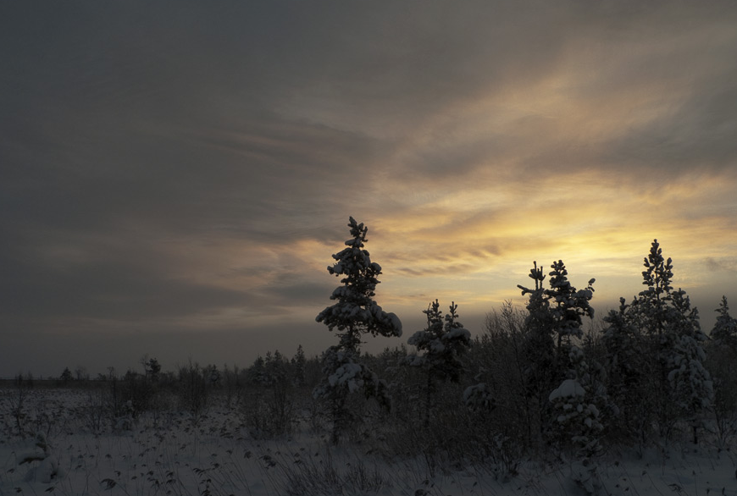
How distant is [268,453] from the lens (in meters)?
19.1

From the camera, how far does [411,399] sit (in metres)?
27.3

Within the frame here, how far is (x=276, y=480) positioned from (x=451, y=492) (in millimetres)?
5283

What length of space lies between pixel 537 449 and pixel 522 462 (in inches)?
41.5

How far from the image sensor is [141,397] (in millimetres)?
31432

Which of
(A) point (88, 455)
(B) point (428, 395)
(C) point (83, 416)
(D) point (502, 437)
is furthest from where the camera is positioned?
(C) point (83, 416)

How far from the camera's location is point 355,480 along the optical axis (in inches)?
478

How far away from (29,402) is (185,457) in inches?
1276

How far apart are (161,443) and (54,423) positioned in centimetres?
970

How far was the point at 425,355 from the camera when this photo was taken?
22.0 metres

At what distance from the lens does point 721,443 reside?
17308 mm

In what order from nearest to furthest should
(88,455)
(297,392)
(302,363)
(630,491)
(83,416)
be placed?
(630,491) → (88,455) → (83,416) → (297,392) → (302,363)

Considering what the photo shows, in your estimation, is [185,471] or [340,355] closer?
[185,471]

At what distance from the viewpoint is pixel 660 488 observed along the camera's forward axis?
37.3ft

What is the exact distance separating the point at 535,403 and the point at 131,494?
13.1 meters

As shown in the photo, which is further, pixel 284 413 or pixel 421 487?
pixel 284 413

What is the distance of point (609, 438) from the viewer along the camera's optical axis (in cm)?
1704

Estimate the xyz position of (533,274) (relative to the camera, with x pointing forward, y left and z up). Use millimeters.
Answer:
(17485, -6306, -1057)

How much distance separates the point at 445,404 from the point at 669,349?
1025 centimetres

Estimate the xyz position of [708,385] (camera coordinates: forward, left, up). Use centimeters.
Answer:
(1763, -1339, -545)

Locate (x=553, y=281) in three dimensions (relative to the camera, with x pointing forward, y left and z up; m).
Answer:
(17.60, -7.14, -1.33)

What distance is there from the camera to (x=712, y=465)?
1426 cm

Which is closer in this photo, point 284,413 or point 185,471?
point 185,471
